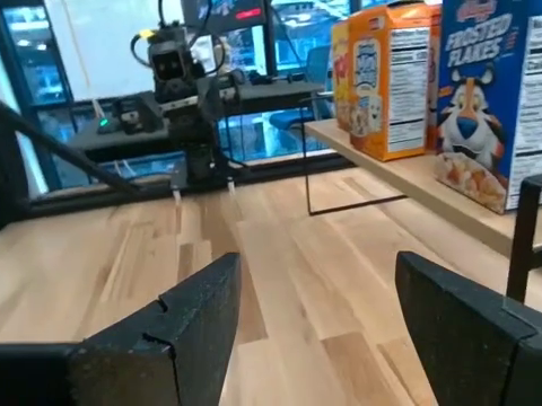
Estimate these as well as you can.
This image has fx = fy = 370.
nearest to cam (the spot at pixel (195, 315)|the spot at pixel (541, 36))	the spot at pixel (195, 315)
camera depth of the spot at pixel (541, 17)	160 millimetres
measured depth of the spot at pixel (475, 310)	67 millimetres
